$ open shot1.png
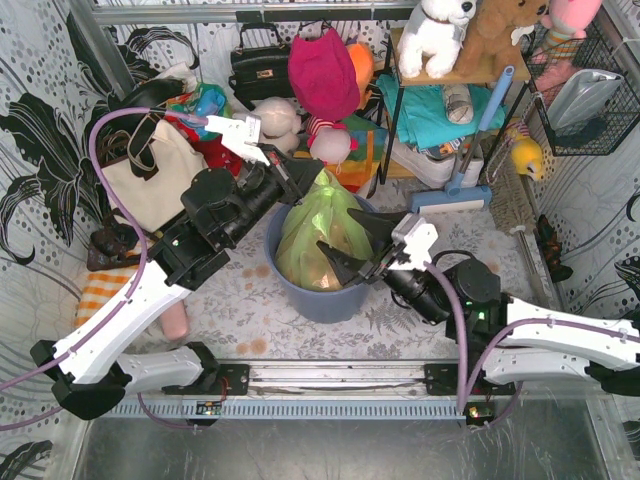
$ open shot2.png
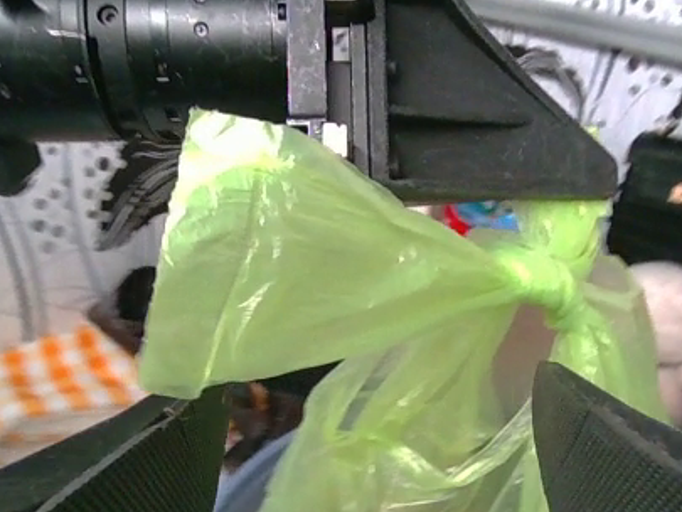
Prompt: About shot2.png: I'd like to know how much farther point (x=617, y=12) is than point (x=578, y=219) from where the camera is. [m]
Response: 0.532

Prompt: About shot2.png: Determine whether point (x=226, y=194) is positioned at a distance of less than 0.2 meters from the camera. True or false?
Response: true

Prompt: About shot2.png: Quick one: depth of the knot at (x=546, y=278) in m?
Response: 0.179

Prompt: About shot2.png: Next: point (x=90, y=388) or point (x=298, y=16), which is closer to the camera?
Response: point (x=298, y=16)

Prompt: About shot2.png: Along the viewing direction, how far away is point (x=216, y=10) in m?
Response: 0.191

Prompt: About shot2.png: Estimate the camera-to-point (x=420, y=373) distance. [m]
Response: 0.202

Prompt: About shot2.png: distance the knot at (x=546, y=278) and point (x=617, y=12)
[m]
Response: 0.681

